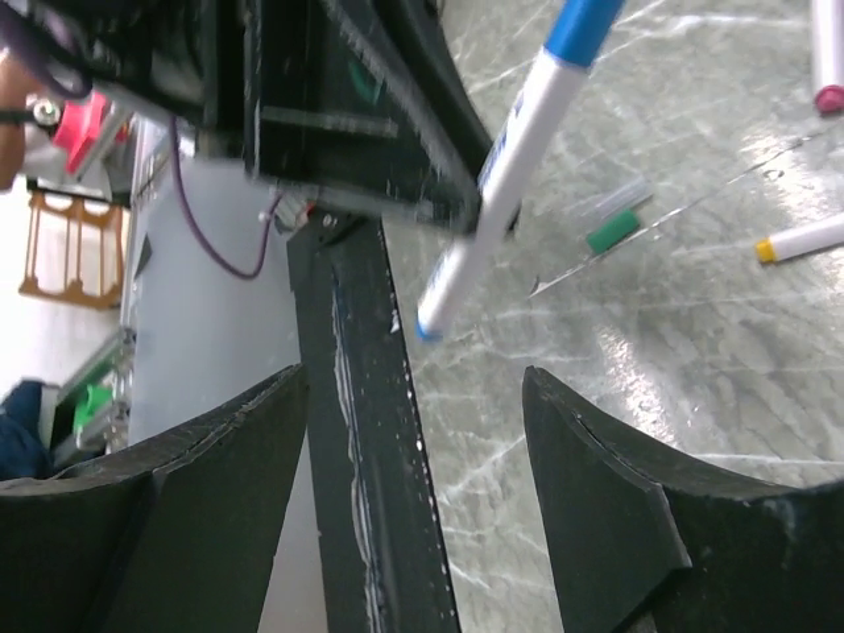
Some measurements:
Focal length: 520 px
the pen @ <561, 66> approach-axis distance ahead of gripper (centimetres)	3.8
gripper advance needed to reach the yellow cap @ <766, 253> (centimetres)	10.0
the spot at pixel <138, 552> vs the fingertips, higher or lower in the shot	lower
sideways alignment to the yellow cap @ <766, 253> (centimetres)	right 16.5
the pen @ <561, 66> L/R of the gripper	right
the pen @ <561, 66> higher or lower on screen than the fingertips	higher
